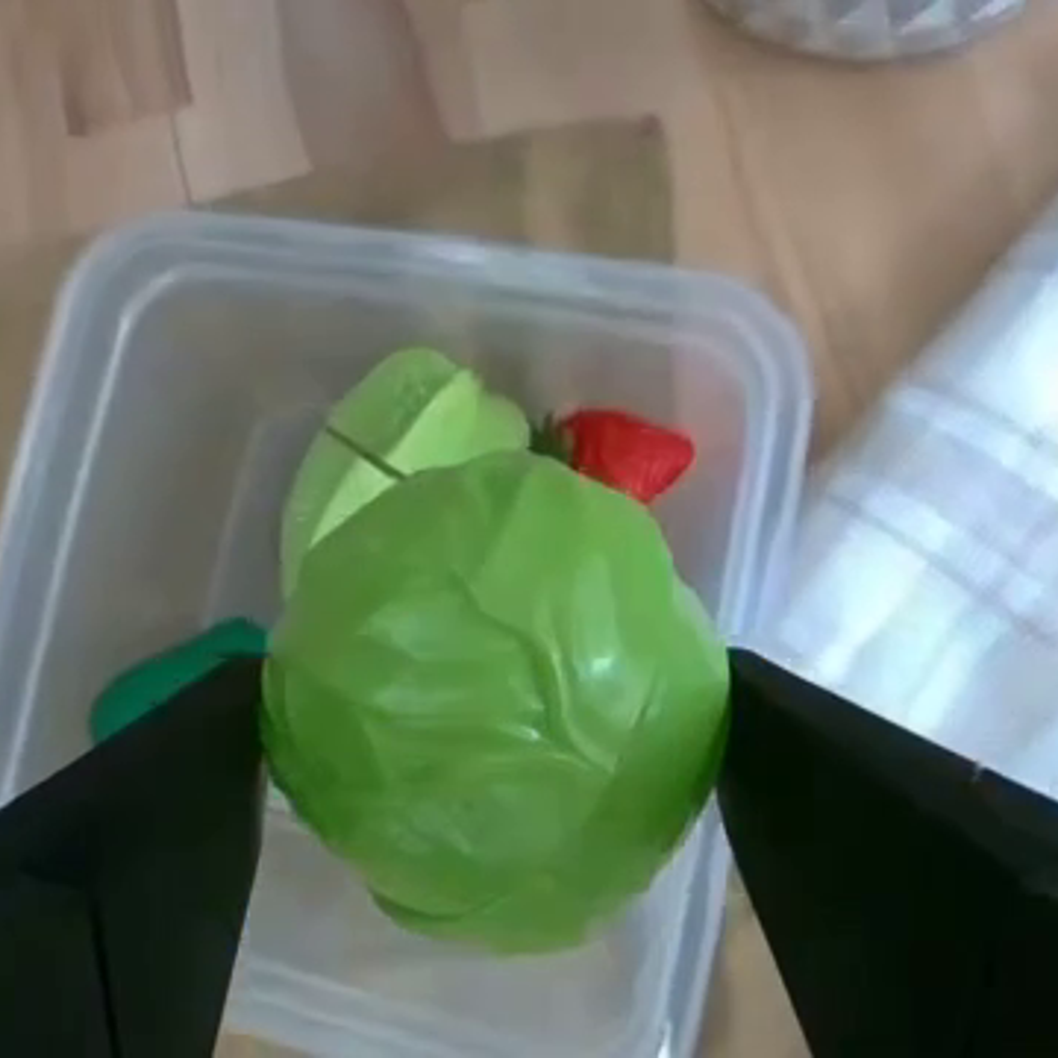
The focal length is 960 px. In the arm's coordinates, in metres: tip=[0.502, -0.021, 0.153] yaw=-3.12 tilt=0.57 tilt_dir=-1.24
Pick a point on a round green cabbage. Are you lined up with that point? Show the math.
Round green cabbage: at (495, 700)
Spot straight below the gripper: (501, 693)
Offset right in the picture: about 0.002 m
Offset up in the picture: about -0.001 m
Picture right, in the arm's axes = (cos(yaw), sin(yaw)) = (cos(-3.12), sin(-3.12)) = (-1.000, -0.022)
Picture up, in the arm's axes = (-sin(yaw), cos(yaw)) = (0.022, -1.000)
Move = offset right * picture right + offset up * picture up = 0.002 * (-1.000, -0.022) + (-0.001) * (0.022, -1.000) = (-0.002, 0.001) m
Goal = tip + move = (0.502, -0.021) + (-0.002, 0.001) = (0.500, -0.020) m
Distance to move = sqrt((-0.002)^2 + 0.001^2) = 0.002 m
Lined up (within 0.02 m)? 0.002 < 0.02, so yes
